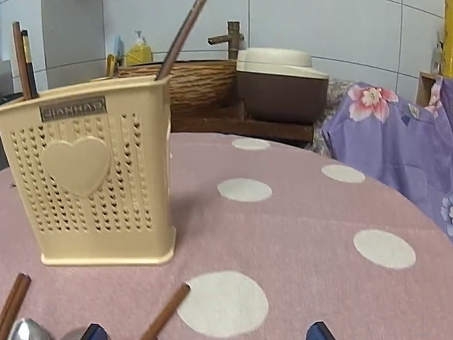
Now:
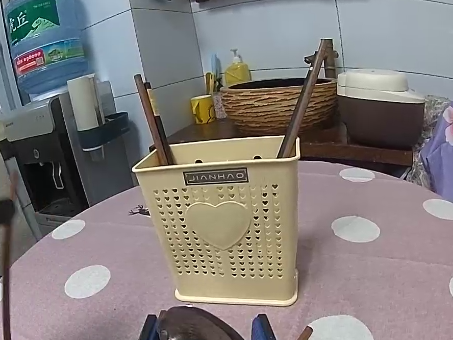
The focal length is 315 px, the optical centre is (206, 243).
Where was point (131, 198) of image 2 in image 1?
hidden
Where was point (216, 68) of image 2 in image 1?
[119, 50]
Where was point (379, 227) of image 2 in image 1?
[272, 188]
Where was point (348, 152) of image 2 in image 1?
[244, 127]
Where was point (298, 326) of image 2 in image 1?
[172, 285]
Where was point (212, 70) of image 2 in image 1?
[114, 52]
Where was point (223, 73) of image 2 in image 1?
[125, 55]
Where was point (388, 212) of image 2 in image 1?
[282, 175]
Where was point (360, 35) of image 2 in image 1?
[270, 20]
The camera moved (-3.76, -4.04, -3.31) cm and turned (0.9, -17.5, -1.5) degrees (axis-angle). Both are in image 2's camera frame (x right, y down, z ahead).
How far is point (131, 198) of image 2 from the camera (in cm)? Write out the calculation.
Same point in image 1: hidden, so can't triangulate
Depth ≈ 63.1 cm
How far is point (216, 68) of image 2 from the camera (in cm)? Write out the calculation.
Same point in image 1: (119, 50)
Lens distortion: too large to triangulate
Depth ≈ 116.7 cm
